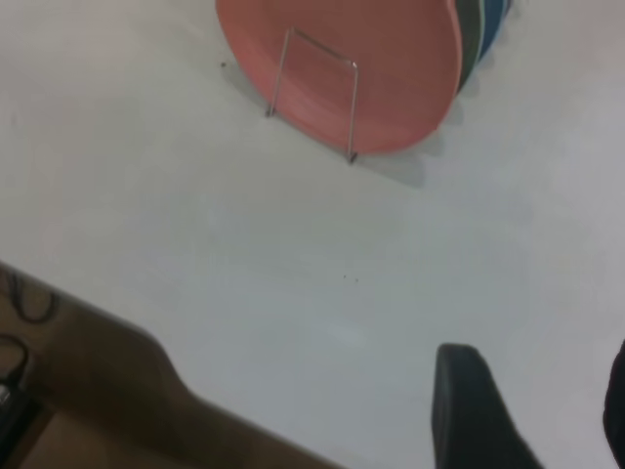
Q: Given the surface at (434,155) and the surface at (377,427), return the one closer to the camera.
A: The surface at (377,427).
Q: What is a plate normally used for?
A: A plate is normally used for serving or holding food.
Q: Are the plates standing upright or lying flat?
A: Upright
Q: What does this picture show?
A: A pale tabletop seen from above, with several colored plates held in a wire rack near the top and dark gripper fingers at the lower right.
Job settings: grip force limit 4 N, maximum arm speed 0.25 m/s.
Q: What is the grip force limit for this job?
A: The grip force limit is 4 N.
